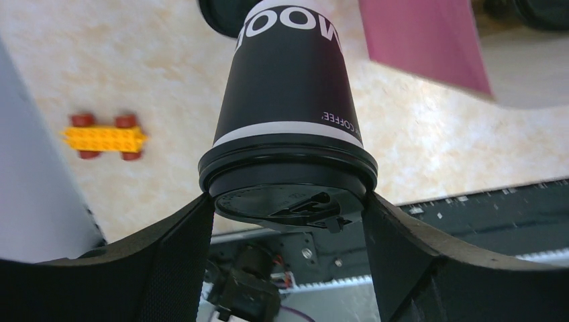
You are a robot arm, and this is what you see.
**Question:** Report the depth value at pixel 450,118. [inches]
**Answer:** 14.9 inches

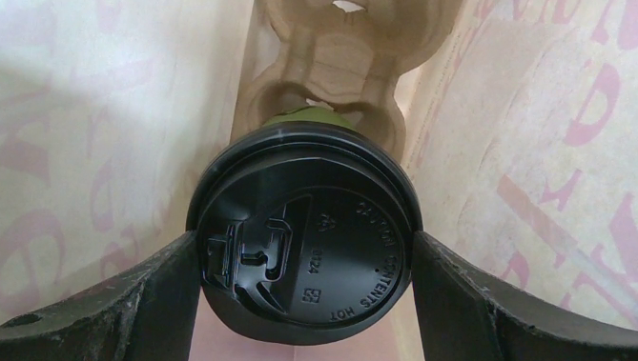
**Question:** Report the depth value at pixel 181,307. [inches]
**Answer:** 4.6 inches

